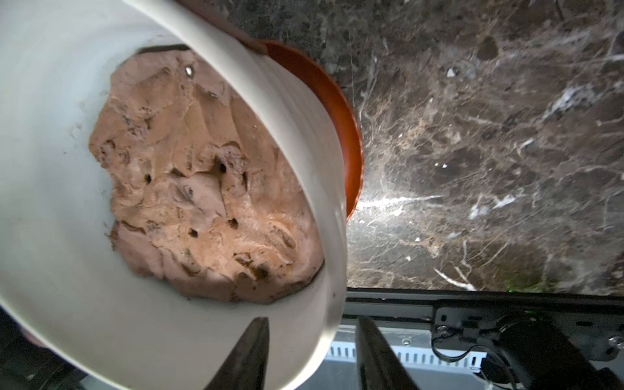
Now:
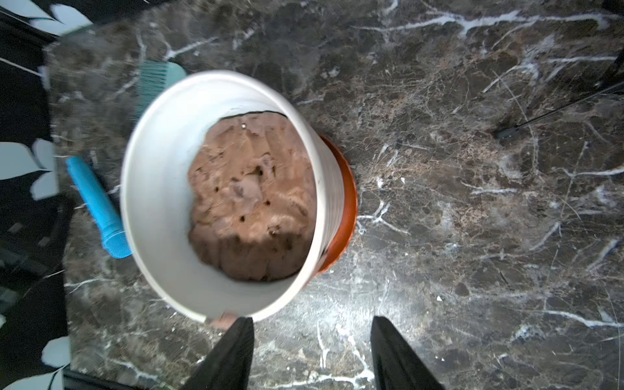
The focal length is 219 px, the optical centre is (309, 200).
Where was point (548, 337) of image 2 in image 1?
[600, 100]
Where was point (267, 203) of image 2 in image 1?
moved
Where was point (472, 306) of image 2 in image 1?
[499, 76]
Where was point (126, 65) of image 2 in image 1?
out of view
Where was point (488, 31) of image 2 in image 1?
out of view
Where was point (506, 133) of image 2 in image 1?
out of view
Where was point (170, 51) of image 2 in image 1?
out of view
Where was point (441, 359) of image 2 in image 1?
[442, 165]
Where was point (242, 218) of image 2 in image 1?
moved
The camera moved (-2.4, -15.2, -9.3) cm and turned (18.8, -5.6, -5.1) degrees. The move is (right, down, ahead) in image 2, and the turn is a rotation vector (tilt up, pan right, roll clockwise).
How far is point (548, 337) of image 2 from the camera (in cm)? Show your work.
Same point in image 1: (600, 100)
Lens distortion: small, but non-square pixels can throw off triangulation
Depth by eye: about 26.5 cm
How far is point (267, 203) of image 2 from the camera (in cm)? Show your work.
Same point in image 1: it moved, so can't triangulate
Depth by eye: about 23.6 cm
